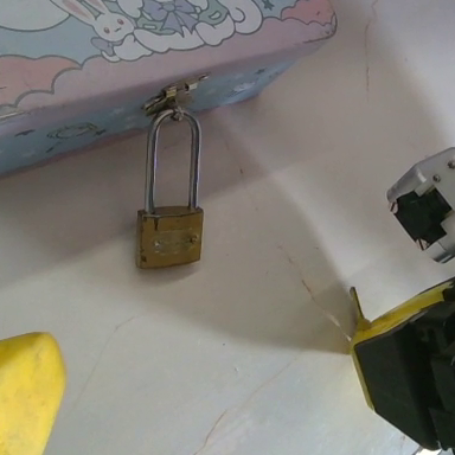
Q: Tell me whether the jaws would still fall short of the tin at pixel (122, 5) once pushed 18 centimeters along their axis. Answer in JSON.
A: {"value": false}
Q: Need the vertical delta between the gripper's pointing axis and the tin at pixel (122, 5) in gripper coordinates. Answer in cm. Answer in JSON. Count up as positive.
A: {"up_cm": 5.4}
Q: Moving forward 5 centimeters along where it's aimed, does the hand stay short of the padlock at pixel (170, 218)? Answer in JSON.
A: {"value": true}
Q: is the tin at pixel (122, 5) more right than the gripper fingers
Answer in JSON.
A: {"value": false}
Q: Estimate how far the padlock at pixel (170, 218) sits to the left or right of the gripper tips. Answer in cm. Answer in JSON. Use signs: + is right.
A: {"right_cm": -5.6}
